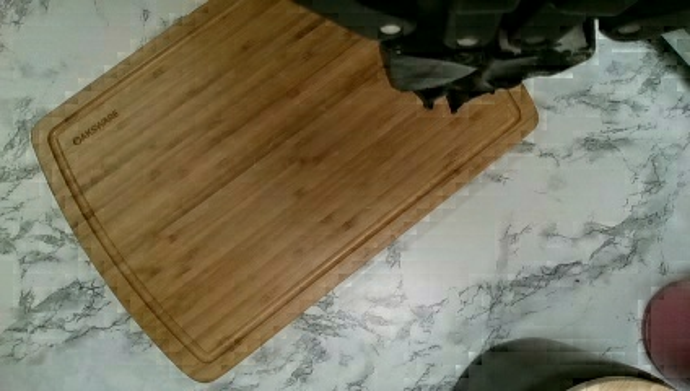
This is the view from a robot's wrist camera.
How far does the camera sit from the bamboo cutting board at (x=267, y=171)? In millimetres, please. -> 465
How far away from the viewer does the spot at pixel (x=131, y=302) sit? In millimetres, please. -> 448
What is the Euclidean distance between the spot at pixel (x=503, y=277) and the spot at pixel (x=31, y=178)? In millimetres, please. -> 451
